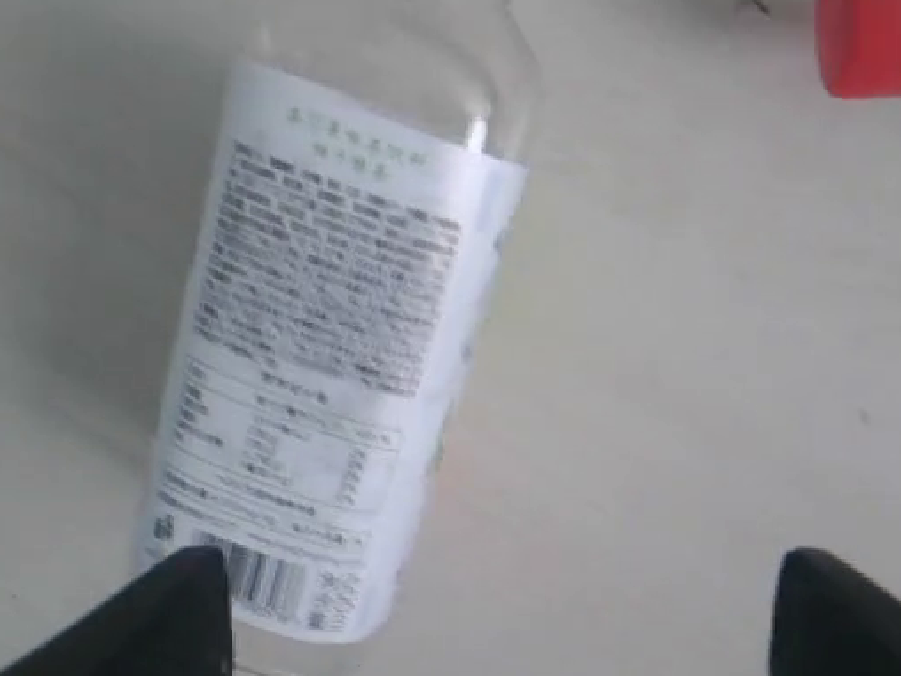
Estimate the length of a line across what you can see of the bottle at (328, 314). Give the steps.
Physical size ≈ 5.9 cm
Endpoints: (189, 286), (470, 344)
Apparent size = sqrt((470 - 189)^2 + (344 - 286)^2) = 287 px
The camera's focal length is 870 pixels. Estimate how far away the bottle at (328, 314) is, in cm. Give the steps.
Depth = focal length * physical size / apparent size = 870 * 5.9 / 287 = 17.9 cm
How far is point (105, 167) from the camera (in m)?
0.24
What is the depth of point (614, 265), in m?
0.23
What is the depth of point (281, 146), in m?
0.17
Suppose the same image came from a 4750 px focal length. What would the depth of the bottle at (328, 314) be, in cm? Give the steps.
Depth = focal length * physical size / apparent size = 4750 * 5.9 / 287 = 97.6 cm
